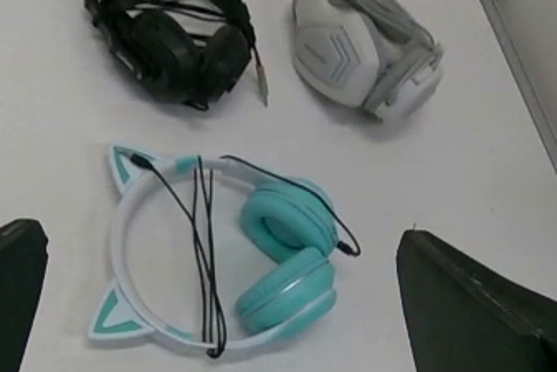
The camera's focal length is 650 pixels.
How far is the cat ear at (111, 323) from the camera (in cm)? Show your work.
Real span ~ 4.0 cm
Endpoints: (91, 340), (131, 308)
Apparent span = sqrt((131 - 91)**2 + (340 - 308)**2) = 51 px
Distance from the camera = focal length * real span / apparent span = 650 * 4.0 / 51 = 51.0 cm
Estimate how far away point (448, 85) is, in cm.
86.9
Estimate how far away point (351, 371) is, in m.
0.591
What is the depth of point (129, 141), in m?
0.600
